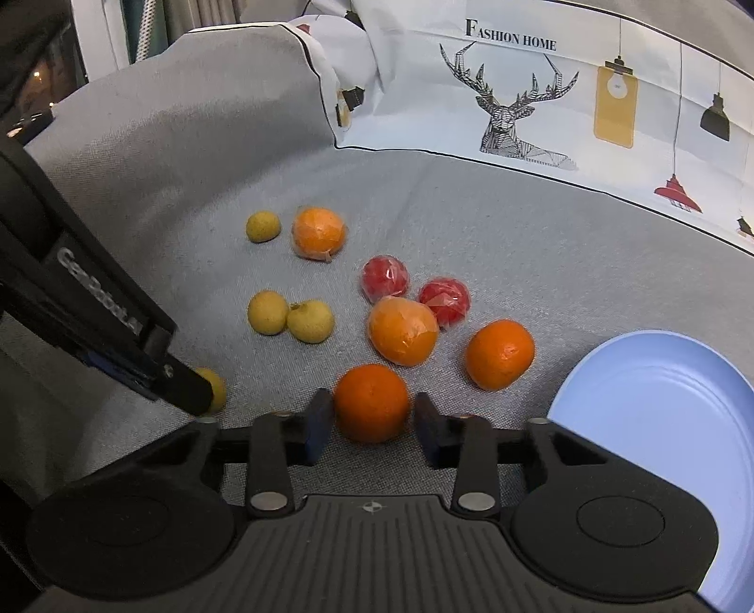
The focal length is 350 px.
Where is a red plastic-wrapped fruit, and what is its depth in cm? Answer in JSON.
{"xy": [448, 299], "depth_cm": 19.8}
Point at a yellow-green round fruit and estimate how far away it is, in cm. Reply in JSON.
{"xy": [268, 307], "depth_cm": 20.2}
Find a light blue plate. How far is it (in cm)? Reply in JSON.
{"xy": [658, 399], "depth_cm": 15.8}
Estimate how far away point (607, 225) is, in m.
0.276
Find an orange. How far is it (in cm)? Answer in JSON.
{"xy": [501, 352], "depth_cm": 16.5}
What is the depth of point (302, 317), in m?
0.200
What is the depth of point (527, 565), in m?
0.040
